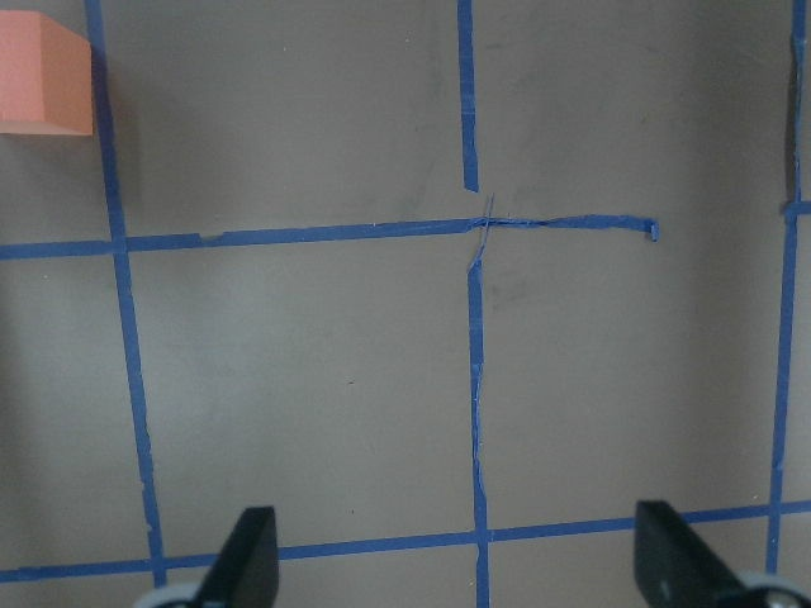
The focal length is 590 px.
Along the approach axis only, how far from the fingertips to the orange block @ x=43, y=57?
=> About 7.4 in.
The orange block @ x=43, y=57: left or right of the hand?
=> That's left.
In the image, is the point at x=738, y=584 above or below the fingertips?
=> The point at x=738, y=584 appears below the fingertips in the image.
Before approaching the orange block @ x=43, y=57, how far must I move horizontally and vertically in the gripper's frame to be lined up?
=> It's 8.7 in left and 7.1 in up.
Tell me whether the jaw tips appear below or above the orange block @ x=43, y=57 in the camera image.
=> The jaw tips appear below the orange block @ x=43, y=57 in the camera image.
